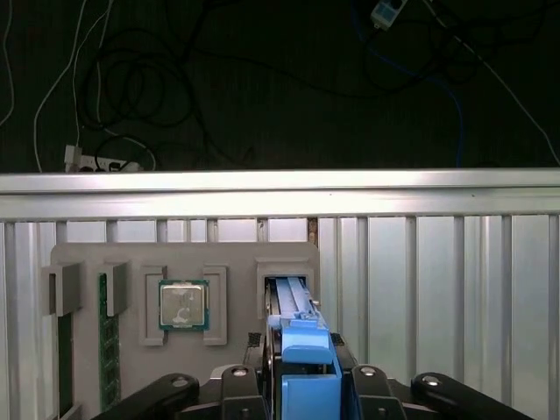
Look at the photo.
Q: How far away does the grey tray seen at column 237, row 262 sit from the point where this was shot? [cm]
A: 26.8
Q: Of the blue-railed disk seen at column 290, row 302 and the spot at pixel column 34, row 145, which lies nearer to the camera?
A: blue-railed disk seen at column 290, row 302
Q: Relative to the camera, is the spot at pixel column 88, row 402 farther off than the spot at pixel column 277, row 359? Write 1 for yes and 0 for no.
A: 1
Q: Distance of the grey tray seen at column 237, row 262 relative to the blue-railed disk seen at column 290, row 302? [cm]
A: 9.4
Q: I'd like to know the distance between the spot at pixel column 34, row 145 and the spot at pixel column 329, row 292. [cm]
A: 120.1
